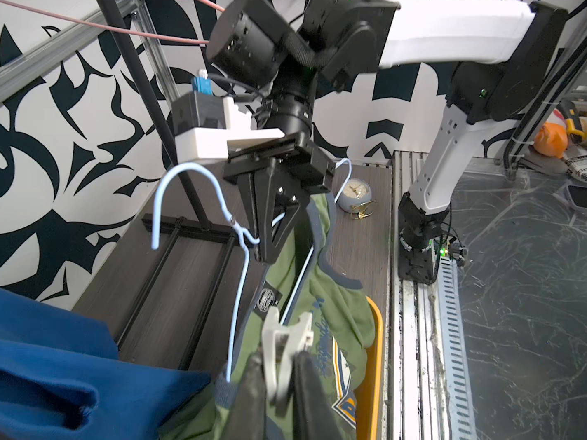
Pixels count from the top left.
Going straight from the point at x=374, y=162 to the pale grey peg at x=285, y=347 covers 90.9 cm.
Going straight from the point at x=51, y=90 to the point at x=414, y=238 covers 83.2 cm.
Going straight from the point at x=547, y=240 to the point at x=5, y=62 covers 115.9 cm.
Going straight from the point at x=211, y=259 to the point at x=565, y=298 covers 75.8 cm.
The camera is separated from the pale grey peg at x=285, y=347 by 9.5 cm.
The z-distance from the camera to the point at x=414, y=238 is 64.6 cm.
